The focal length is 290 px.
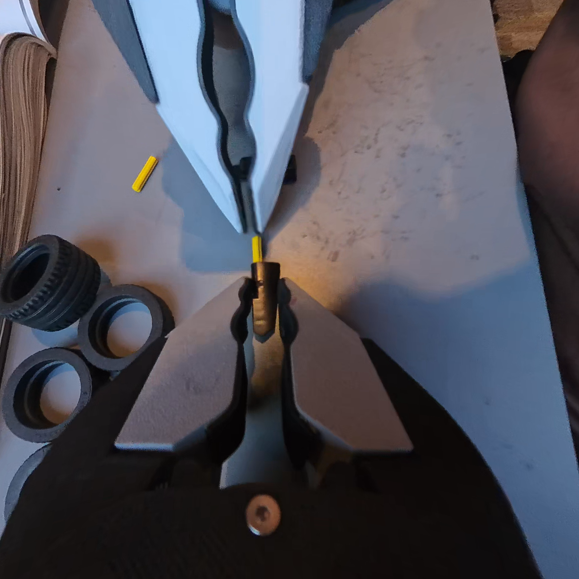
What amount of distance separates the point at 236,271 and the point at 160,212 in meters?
0.059

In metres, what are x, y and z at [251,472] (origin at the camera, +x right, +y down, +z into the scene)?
(-0.019, 0.084, 0.128)

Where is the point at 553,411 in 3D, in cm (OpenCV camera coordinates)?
(11.8, 5.6, 14.0)

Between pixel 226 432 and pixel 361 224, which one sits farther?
pixel 361 224

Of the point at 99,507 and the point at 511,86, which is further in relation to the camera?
the point at 511,86

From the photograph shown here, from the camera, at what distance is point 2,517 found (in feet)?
0.382

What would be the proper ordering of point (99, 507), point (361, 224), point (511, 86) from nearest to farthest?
point (99, 507) < point (361, 224) < point (511, 86)

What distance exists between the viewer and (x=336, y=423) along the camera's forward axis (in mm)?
68

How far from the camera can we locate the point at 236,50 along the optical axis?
8.02 inches

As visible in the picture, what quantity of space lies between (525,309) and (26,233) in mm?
273

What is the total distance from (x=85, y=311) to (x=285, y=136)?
0.123 m

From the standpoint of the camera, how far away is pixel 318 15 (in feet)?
0.369

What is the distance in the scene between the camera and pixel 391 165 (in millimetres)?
179

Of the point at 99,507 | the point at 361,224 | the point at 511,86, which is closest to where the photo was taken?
the point at 99,507

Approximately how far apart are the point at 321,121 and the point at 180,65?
94mm

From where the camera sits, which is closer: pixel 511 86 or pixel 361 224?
pixel 361 224

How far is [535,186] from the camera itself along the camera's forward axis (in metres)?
0.170

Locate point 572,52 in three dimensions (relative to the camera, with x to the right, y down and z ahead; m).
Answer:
(0.148, -0.125, 0.180)

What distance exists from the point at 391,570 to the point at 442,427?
0.035 metres

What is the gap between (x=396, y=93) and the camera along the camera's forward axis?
0.195 meters

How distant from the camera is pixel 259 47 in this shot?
116 millimetres

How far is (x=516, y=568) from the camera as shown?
4.7 cm
